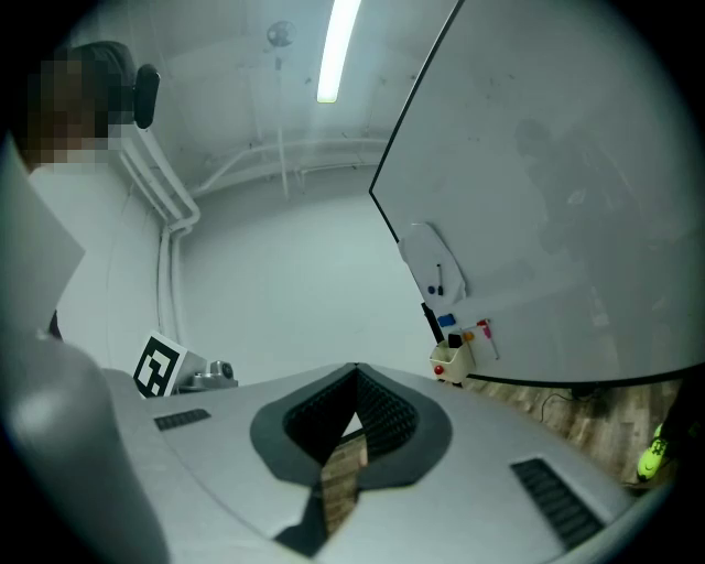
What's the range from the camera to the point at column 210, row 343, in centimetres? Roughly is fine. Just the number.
136
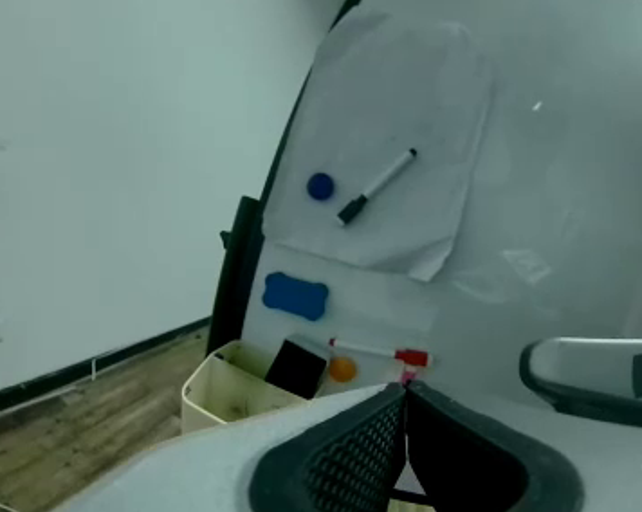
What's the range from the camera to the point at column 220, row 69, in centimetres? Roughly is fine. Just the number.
142
